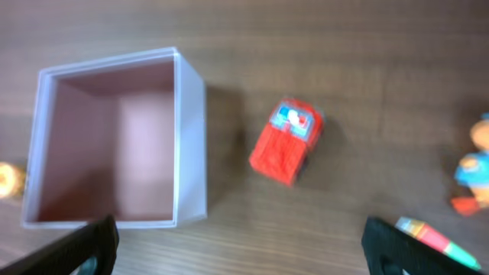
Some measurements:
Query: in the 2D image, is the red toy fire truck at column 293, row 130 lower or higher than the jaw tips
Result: higher
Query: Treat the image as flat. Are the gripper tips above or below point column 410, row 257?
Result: above
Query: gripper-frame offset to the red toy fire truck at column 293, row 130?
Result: 2.0 inches to the right, 1.2 inches down, 6.5 inches forward
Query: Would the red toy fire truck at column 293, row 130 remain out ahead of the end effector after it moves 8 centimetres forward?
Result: yes
